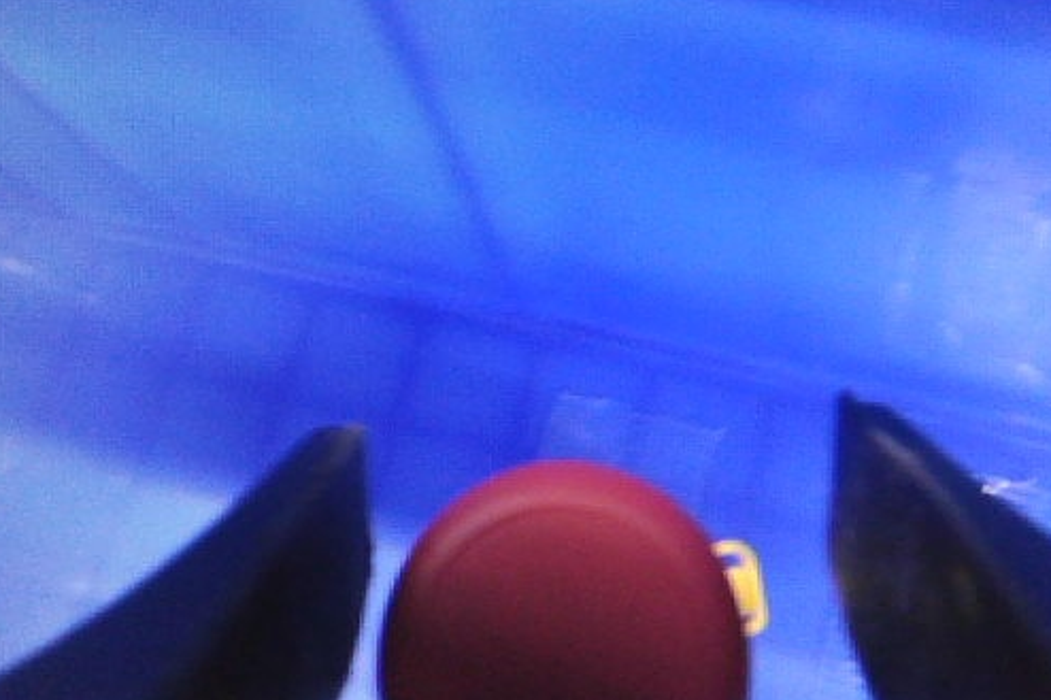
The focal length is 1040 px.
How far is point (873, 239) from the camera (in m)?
0.111
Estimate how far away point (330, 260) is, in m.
0.174
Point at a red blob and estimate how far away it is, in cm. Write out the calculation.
Pixel: (564, 613)
Edges: (392, 602), (732, 602)
Apparent span = 732 - 392 = 340 px
True span ~ 3.4 cm
Depth = focal length * true span / apparent span = 1040 * 3.4 / 340 = 10.4 cm
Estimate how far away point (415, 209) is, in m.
0.137
